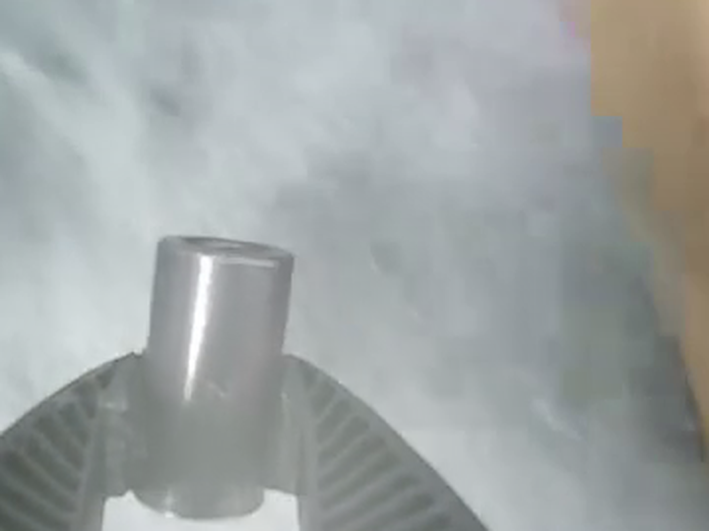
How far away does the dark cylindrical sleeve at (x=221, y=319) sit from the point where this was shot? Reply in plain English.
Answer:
The photo places the dark cylindrical sleeve at (x=221, y=319) at a depth of 4.7 in.
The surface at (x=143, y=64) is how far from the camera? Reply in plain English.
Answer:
Relative to the camera, the surface at (x=143, y=64) sits at a depth of 6.1 in.
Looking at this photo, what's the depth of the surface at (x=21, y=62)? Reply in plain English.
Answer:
The range from the camera to the surface at (x=21, y=62) is 6.0 in.
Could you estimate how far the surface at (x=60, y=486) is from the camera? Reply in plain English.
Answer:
Relative to the camera, the surface at (x=60, y=486) sits at a depth of 4.0 in.
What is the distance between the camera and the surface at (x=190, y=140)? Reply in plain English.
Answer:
Looking through the camera, the surface at (x=190, y=140) is about 6.1 in away.
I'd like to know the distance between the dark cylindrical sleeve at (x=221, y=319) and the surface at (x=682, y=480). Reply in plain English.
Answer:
Measured in 3D, the distance from the dark cylindrical sleeve at (x=221, y=319) to the surface at (x=682, y=480) is 4.0 in.
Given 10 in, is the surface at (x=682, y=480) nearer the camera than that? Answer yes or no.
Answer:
Yes.
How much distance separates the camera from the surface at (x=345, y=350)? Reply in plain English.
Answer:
The camera's distance to the surface at (x=345, y=350) comes out to 6.4 in.
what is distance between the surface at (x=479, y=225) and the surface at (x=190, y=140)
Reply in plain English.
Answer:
In the real scene, the surface at (x=479, y=225) and the surface at (x=190, y=140) are separated by 2.1 in, point to point.
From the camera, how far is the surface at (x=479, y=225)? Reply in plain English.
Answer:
In this image, the depth of the surface at (x=479, y=225) is roughly 6.3 in.
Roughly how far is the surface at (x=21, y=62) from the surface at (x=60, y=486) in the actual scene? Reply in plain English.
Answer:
Straight-line distance, the surface at (x=21, y=62) to the surface at (x=60, y=486): 3.3 in.
